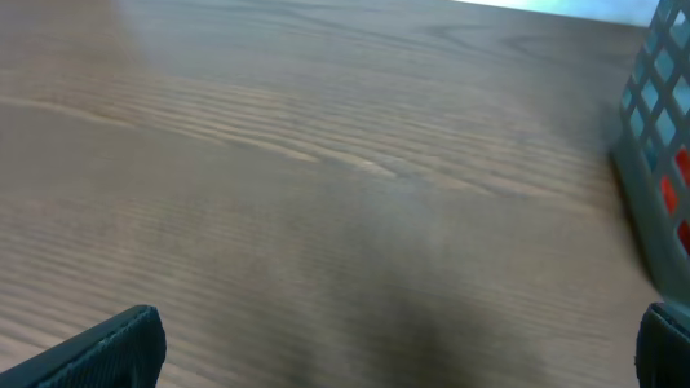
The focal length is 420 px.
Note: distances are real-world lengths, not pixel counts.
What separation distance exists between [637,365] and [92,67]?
1.569 ft

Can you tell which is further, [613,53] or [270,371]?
[613,53]

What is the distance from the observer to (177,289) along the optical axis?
9.96 inches

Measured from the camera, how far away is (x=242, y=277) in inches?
10.17

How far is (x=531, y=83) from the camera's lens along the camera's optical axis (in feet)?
1.340

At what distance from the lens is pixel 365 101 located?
38.4cm

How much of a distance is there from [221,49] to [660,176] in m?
0.405

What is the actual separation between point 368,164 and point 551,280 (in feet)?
0.495

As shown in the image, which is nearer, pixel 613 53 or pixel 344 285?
pixel 344 285

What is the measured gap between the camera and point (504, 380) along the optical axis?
0.712ft

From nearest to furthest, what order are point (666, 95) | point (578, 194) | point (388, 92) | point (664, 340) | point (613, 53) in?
point (664, 340)
point (666, 95)
point (578, 194)
point (388, 92)
point (613, 53)

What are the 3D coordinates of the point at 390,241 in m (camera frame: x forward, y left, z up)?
(0.277, -0.030, -0.031)

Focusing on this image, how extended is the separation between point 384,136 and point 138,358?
0.286 meters

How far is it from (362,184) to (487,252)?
101mm

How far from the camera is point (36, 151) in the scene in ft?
1.091

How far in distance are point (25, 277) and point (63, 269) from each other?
21 mm

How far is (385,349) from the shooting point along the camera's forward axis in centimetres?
22.8

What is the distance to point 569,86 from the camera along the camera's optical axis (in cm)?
40.8

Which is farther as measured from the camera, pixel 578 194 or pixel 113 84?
pixel 113 84

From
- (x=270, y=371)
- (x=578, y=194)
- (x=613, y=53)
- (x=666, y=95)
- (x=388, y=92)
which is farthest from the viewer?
(x=613, y=53)

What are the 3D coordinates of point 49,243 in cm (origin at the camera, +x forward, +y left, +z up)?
(27.4, 18.7, -3.1)

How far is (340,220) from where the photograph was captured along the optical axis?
0.289m

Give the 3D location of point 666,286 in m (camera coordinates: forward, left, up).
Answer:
(0.243, -0.193, -0.056)
